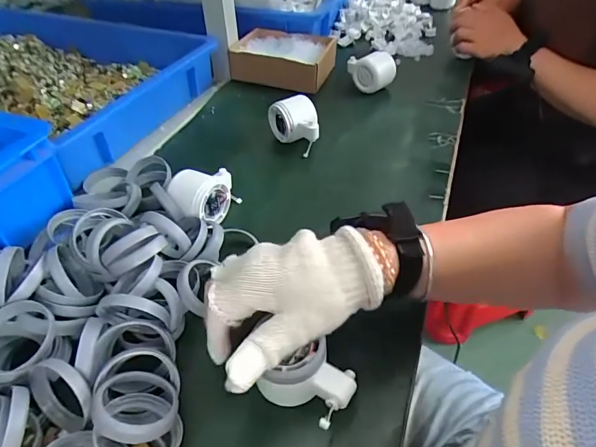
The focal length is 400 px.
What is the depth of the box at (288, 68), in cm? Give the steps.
Opposite edges: (228, 52), (334, 65)
Physical size ≈ 19.5 cm
Size in pixels = √((334 - 228)² + (65 - 52)²) = 107 px
Depth = focal length × physical size / size in pixels = 400 × 19.5 / 107 = 72.9 cm
